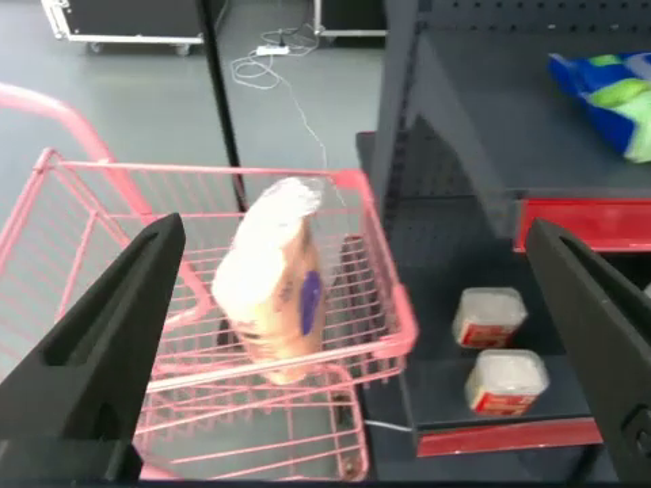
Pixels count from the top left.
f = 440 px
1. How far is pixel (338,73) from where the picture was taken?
89.4 inches from the camera.
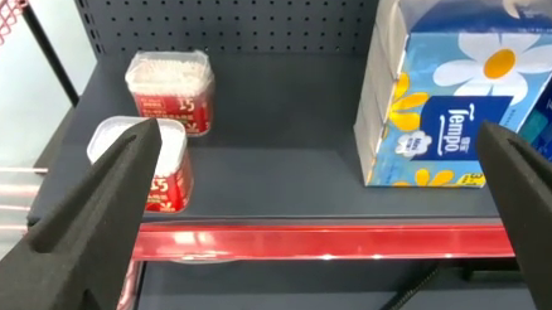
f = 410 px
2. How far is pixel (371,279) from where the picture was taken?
31.5 inches from the camera.
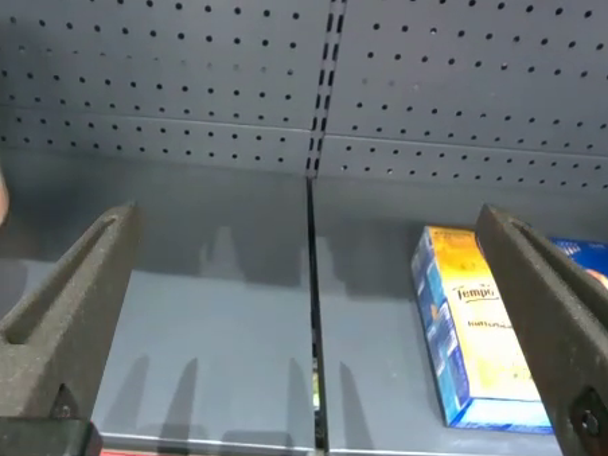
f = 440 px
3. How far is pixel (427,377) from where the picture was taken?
12.9 inches from the camera.
